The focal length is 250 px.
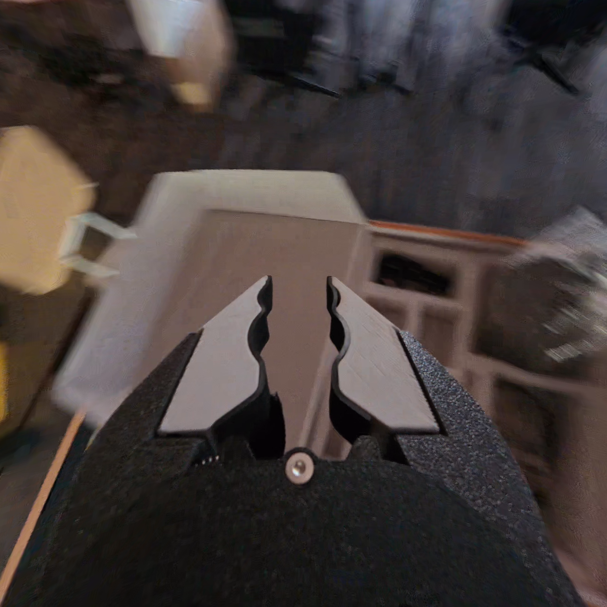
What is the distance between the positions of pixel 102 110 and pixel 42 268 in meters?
3.01

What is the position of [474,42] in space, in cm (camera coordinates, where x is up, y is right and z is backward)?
(193.7, 126.6, -188.7)

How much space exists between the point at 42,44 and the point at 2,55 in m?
2.68

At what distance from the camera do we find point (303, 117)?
79.23 inches

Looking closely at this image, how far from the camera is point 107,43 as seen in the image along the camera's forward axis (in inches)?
118.01

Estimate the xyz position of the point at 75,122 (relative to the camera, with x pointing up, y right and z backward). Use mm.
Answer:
(1860, -2348, -2617)

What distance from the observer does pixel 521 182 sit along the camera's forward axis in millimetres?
1512

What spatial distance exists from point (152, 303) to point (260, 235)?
200 millimetres

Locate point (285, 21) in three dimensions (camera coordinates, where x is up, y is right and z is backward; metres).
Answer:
(1.540, -0.097, -1.388)

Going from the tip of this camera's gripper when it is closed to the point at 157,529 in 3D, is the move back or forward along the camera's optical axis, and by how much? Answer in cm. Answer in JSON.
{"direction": "back", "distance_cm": 10.9}

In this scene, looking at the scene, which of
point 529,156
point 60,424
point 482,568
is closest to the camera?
point 482,568

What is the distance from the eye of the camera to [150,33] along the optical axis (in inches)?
69.76

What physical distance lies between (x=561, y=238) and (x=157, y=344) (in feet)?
1.72

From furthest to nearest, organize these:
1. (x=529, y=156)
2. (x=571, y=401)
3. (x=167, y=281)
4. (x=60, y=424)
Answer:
1. (x=529, y=156)
2. (x=60, y=424)
3. (x=167, y=281)
4. (x=571, y=401)

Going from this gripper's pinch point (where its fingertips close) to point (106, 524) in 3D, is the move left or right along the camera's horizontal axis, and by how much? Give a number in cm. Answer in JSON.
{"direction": "left", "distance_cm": 3.6}

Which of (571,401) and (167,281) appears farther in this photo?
(167,281)

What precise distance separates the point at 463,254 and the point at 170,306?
431mm

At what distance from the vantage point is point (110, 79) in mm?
2580

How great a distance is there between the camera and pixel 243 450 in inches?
2.26

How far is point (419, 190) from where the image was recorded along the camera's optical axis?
163.0 cm

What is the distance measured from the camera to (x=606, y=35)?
1672mm

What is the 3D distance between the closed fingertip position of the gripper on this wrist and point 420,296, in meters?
0.22

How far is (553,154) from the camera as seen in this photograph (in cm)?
152.2

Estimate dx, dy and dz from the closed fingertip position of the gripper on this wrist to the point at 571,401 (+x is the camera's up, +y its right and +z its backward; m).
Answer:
(-0.120, 0.286, -0.120)

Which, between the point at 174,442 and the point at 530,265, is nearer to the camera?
the point at 174,442

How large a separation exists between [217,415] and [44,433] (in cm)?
106.5
